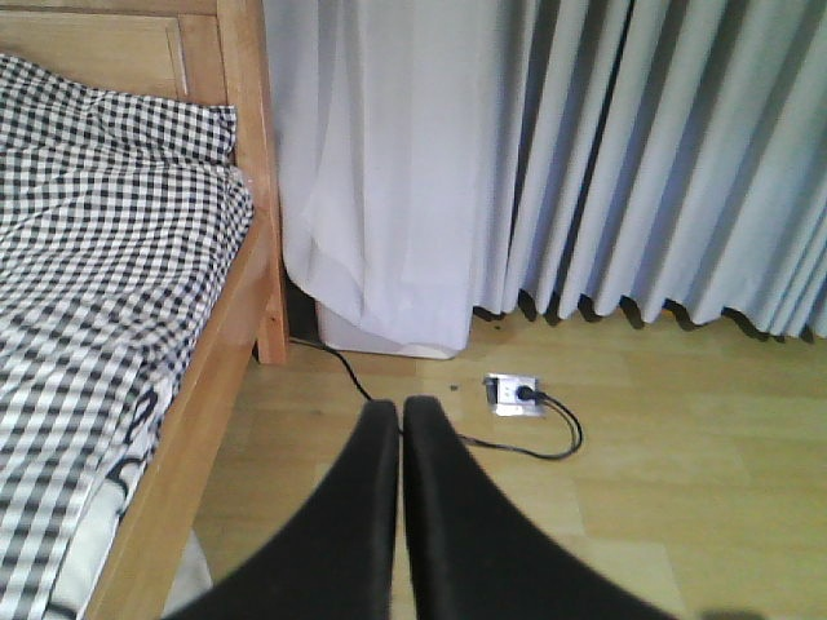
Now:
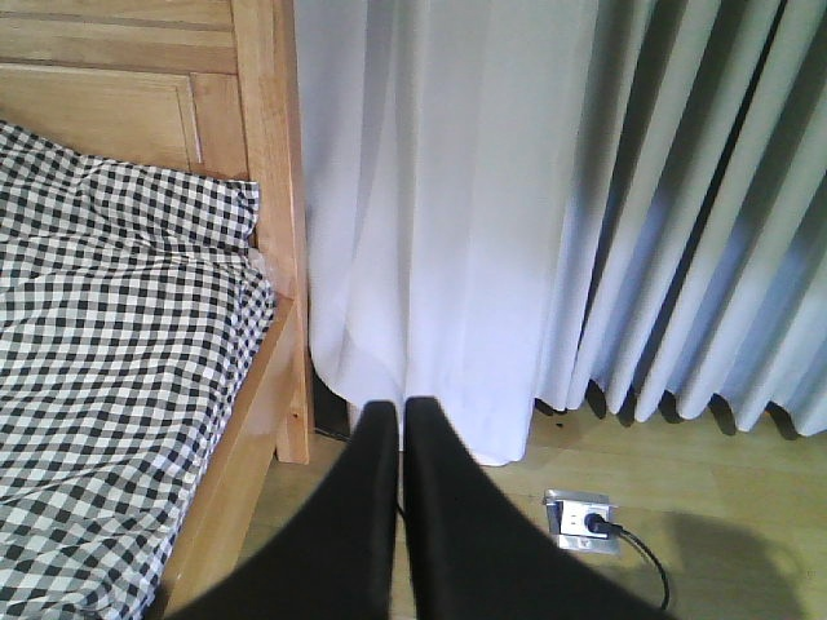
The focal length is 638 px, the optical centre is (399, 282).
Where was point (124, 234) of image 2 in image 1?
[128, 149]
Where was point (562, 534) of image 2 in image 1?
[499, 403]
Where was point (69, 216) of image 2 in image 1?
[83, 132]
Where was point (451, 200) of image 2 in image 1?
[394, 122]
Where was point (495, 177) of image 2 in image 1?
[429, 102]
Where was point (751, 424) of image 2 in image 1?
[653, 317]
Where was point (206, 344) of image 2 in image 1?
[203, 221]
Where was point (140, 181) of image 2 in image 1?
[138, 106]
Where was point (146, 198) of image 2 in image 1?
[144, 120]
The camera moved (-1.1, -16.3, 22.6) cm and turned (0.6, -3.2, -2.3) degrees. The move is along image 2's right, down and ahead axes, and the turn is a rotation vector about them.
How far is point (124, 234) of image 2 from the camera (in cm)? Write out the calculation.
In image 1: (128, 149)
Lens distortion: small
Without the rotation = (128, 149) rotated by (-0.6, 3.2, 2.3) degrees = (175, 149)
Parallax in y = 149 − 234 = -85 px
Pixels from centre = 149 − 282 = -133 px
Depth = (focal length × move down − pixels from centre × move ahead) / parallax = (638 × (-16.3) − (-133) × 22.6) / (-85) = (-10399.4 − (-3005.8)) / (-85) = -7393.6 / (-85) = 87.0 cm
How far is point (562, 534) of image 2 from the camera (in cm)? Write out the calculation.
In image 1: (499, 403)
Lens distortion: small
Without the rotation = (499, 403) rotated by (-0.6, 3.2, 2.3) degrees = (531, 416)
Parallax in y = 416 − 534 = -118 px
Pixels from centre = 416 − 282 = 134 px
Depth = (focal length × move down − pixels from centre × move ahead) / parallax = (638 × (-16.3) − 134 × 22.6) / (-118) = (-10399.4 − 3028.4) / (-118) = -13427.8 / (-118) = 113.8 cm
